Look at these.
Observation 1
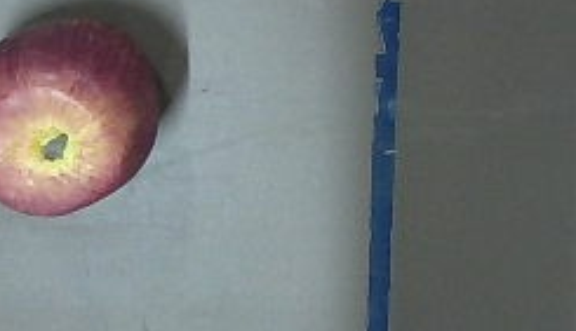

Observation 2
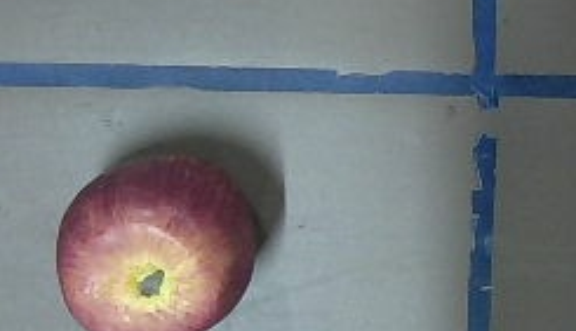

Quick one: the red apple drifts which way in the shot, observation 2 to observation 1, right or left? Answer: left
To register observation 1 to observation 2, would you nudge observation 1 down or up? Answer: down
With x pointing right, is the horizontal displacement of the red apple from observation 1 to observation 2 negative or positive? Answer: positive
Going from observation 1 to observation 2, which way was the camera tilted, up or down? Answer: up
